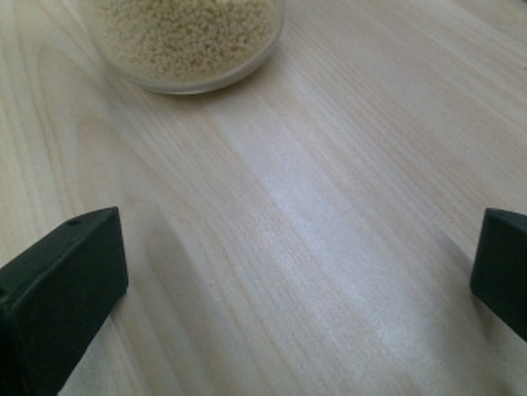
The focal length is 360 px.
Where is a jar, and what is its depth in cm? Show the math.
Position in the image: (183, 45)
Endpoints: (97, 47), (274, 47)
Size in pixels = 274 - 97 = 177 px
True size: about 6.5 cm
Depth = focal length * true size / size in pixels = 360 * 6.5 / 177 = 13.2 cm
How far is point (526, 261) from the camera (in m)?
0.072
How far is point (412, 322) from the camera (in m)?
0.106
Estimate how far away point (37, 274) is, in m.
0.060
